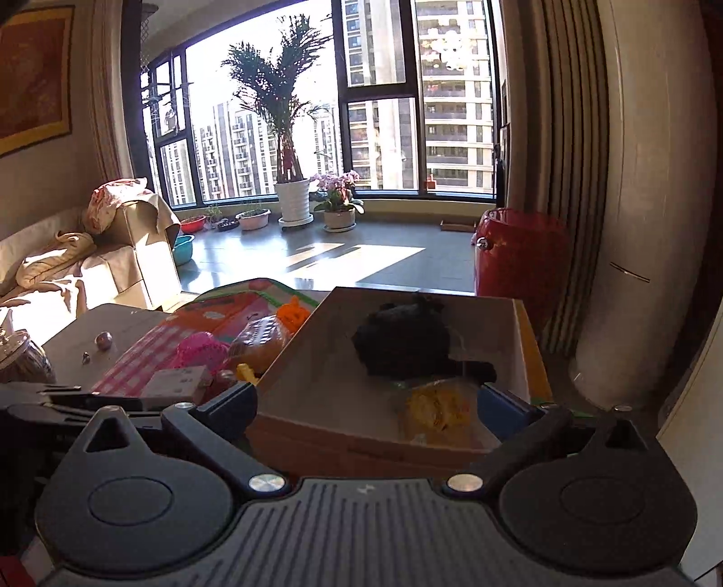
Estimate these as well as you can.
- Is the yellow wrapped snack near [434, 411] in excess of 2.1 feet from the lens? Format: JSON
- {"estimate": false}
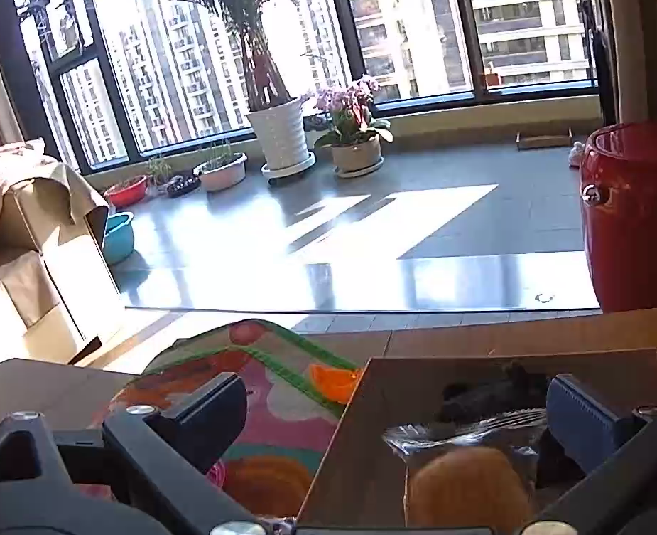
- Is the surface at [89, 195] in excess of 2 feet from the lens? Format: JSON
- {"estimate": true}
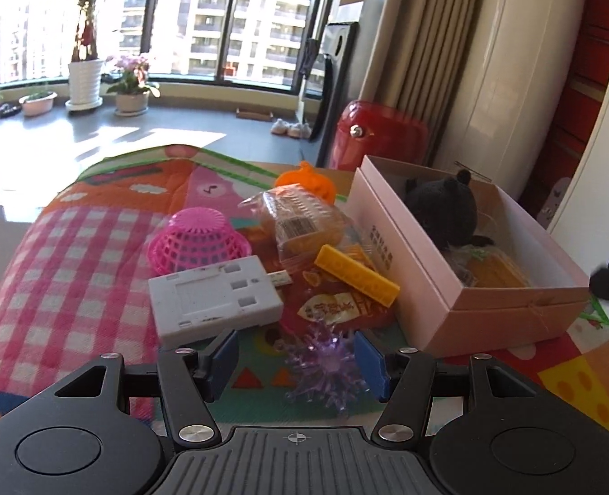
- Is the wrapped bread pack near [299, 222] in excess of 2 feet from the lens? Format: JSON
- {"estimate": false}
